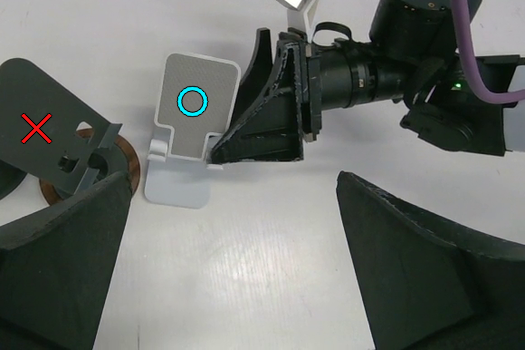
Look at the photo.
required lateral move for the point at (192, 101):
left
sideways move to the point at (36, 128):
14 cm to the left
